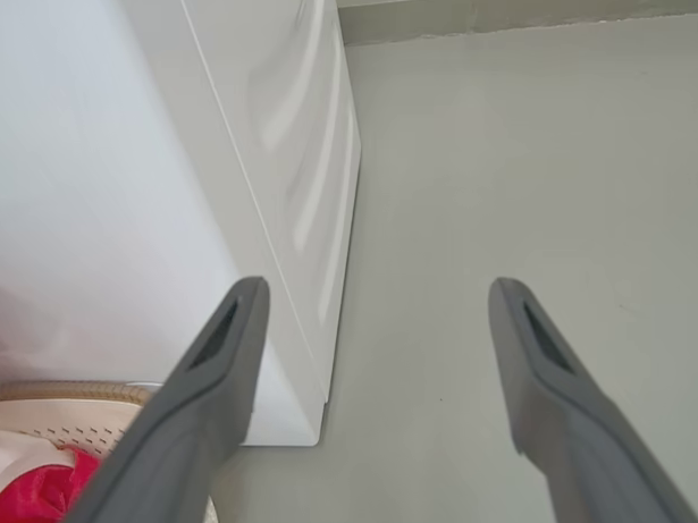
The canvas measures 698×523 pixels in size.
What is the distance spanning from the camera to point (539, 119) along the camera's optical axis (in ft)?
2.47

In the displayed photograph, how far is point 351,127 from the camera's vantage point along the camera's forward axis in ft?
2.20

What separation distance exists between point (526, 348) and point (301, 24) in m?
0.43

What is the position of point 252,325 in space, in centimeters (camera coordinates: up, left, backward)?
(-1.0, 1.6, -9.2)

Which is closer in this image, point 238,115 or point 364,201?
point 238,115

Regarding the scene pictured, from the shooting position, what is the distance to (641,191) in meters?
0.63

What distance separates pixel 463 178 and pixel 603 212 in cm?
16.9

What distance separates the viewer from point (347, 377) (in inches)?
21.08

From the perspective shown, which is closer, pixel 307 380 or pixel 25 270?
pixel 25 270

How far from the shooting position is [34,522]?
41.7cm

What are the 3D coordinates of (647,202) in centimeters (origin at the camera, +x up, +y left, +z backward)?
(6.6, -33.5, -61.6)

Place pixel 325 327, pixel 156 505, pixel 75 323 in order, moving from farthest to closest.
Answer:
pixel 325 327 > pixel 75 323 > pixel 156 505

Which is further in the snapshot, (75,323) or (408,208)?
(408,208)

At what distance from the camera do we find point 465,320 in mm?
556

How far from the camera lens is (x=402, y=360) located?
1.765ft

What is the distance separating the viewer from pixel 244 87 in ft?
1.05

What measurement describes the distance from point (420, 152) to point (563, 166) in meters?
0.18

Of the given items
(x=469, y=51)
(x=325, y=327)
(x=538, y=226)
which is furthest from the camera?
(x=469, y=51)

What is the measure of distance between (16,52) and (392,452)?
0.40 metres

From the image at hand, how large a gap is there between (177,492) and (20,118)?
231 mm

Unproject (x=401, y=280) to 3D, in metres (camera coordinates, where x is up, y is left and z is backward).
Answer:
(-0.020, -0.056, -0.603)

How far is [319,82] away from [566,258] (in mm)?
313

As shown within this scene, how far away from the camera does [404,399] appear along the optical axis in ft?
1.67
